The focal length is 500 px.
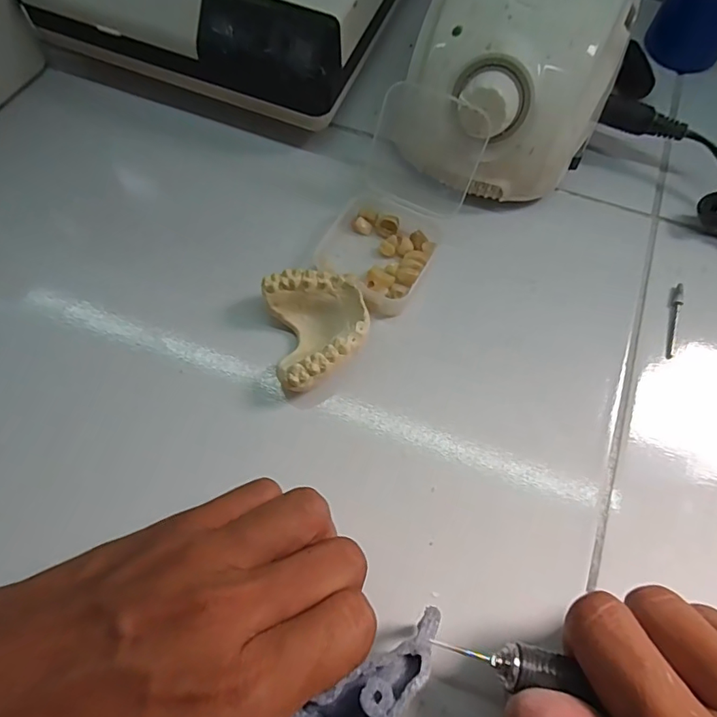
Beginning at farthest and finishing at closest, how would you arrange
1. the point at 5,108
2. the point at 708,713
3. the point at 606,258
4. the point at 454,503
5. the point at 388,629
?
1. the point at 5,108
2. the point at 606,258
3. the point at 454,503
4. the point at 388,629
5. the point at 708,713

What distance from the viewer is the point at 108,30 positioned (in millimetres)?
283

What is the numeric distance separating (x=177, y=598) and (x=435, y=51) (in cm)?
27.1

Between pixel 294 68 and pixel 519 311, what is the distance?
0.572ft

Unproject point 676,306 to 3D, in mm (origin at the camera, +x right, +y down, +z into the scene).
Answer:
(170, -28, 267)

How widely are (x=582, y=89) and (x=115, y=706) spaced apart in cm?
31.1

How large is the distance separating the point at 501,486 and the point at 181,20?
290 millimetres

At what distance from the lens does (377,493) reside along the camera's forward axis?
231 millimetres

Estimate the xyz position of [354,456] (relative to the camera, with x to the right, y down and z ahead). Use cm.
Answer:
(-0.2, 4.7, 23.8)

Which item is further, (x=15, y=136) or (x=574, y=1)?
(x=15, y=136)

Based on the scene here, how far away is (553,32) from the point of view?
0.239m

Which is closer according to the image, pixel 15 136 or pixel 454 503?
pixel 454 503

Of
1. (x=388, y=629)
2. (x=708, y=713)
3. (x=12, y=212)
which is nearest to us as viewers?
(x=708, y=713)

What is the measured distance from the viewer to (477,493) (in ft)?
0.764

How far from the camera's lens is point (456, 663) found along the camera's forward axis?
8.15 inches

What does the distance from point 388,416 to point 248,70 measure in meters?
0.199

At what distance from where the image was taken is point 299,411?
0.248m

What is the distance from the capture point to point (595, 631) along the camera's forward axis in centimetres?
16.8

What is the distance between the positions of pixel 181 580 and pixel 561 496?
0.547 feet

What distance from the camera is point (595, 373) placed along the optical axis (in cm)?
25.7

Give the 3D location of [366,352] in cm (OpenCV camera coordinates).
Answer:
(0.4, -0.3, 25.8)

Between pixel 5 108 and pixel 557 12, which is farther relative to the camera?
pixel 5 108

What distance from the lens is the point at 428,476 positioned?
23.6 centimetres
